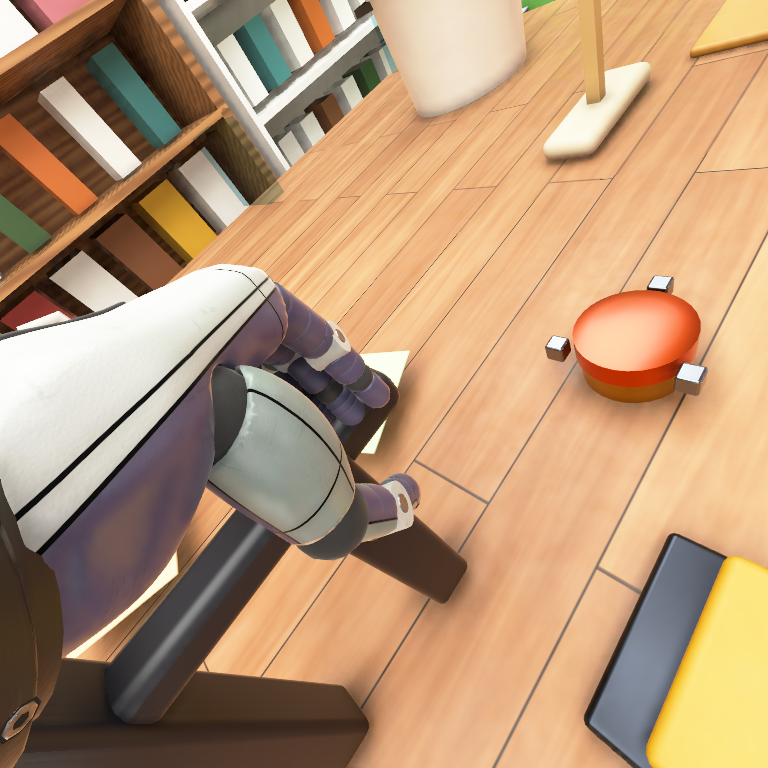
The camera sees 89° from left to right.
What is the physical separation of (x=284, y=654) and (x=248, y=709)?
19.1cm

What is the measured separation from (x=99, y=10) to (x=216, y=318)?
2.15m

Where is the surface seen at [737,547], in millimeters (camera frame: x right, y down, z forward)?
(277, 128, 303)

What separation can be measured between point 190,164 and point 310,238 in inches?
51.22

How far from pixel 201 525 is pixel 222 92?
6.675 ft

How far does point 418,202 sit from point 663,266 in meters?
0.57

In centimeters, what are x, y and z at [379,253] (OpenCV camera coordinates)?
(-1.0, -28.4, 84.4)

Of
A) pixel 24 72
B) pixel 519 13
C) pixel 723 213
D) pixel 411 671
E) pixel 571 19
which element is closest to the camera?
pixel 411 671

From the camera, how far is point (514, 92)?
3.359 ft

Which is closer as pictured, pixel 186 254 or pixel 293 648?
pixel 293 648

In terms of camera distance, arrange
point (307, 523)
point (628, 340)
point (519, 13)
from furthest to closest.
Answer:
1. point (519, 13)
2. point (628, 340)
3. point (307, 523)

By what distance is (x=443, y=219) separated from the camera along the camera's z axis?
805mm

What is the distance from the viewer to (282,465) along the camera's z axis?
3.27 inches

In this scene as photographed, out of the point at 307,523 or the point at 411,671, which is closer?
the point at 307,523

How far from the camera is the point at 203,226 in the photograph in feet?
6.62

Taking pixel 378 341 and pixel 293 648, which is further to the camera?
pixel 378 341

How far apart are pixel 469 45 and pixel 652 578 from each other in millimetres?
1262

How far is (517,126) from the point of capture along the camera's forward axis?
900mm

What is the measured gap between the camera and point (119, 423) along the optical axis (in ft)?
0.18

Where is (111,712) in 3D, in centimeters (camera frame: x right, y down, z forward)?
(-12.7, 15.3, 18.1)

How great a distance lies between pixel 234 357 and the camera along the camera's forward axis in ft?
0.29

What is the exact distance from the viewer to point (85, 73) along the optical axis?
1.79 m

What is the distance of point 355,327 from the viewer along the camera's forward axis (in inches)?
28.32
